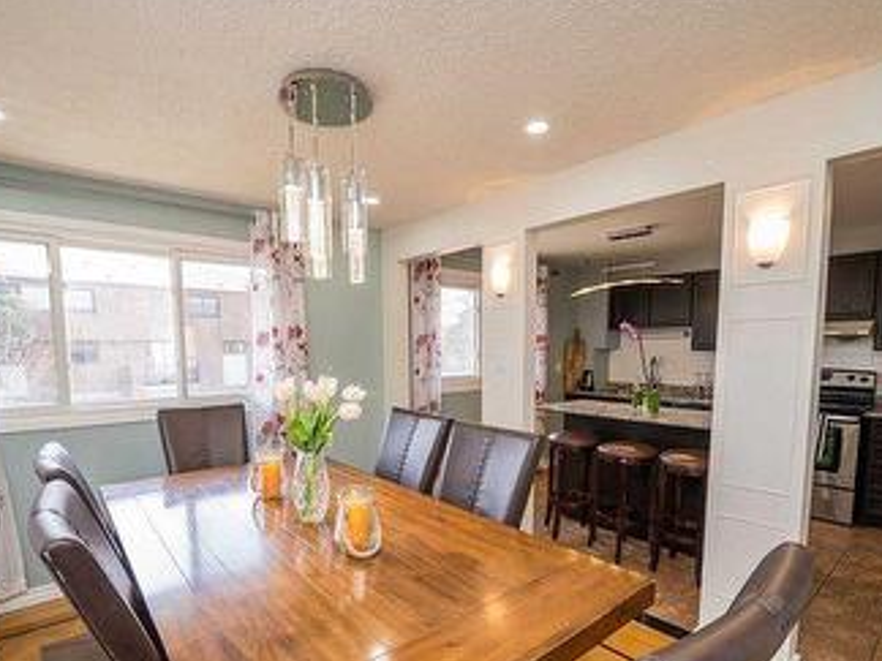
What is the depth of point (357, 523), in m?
1.468
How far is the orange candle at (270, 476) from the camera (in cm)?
204.7
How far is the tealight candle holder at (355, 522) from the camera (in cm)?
147.3
